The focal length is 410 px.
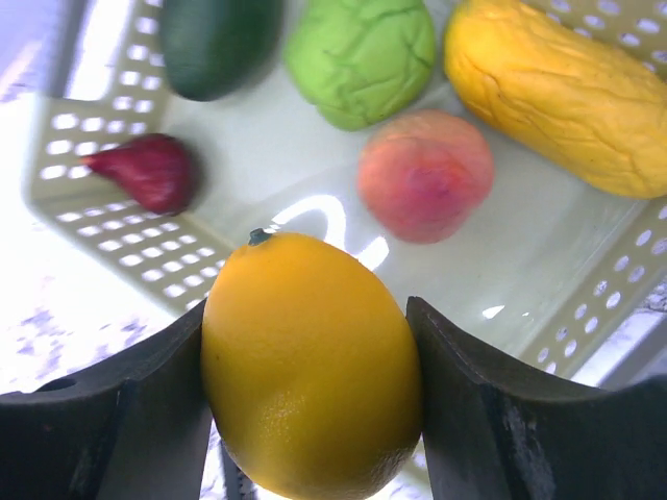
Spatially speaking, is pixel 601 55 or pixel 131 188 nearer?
pixel 601 55

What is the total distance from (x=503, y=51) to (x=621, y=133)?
5.7cm

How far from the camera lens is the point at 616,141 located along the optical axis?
0.16 m

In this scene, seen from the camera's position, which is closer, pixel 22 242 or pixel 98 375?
pixel 98 375

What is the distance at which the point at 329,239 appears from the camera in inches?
10.05

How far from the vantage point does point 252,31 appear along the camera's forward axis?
0.676 feet

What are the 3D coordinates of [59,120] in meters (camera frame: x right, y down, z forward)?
(-0.140, -0.067, 0.205)

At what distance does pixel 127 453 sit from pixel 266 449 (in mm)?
32

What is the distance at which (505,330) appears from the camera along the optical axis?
237 mm

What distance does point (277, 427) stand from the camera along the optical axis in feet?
0.30

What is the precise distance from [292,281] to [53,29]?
0.574 ft

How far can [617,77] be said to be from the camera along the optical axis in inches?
6.24

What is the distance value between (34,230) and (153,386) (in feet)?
1.08

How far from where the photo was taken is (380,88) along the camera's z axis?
18.0 centimetres

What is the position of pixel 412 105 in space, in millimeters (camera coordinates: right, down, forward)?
(41, -80, 222)

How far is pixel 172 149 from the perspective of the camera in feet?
0.79

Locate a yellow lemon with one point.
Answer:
(311, 365)

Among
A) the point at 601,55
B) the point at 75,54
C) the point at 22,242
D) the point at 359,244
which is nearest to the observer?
the point at 601,55
